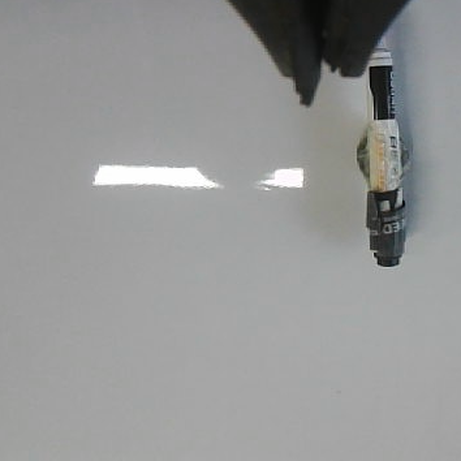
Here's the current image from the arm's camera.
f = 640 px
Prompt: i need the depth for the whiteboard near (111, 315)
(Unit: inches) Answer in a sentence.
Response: Seen from the camera, the whiteboard near (111, 315) lies at a depth of 15.0 in.

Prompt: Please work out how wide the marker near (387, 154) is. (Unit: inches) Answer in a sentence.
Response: The physical width of the marker near (387, 154) comes out to 0.7 in.

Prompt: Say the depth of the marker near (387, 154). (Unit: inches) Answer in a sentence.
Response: From the lens, the marker near (387, 154) is about 13.5 in away.

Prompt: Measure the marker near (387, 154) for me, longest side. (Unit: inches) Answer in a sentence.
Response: The estimated length of the marker near (387, 154) is 4.8 in.

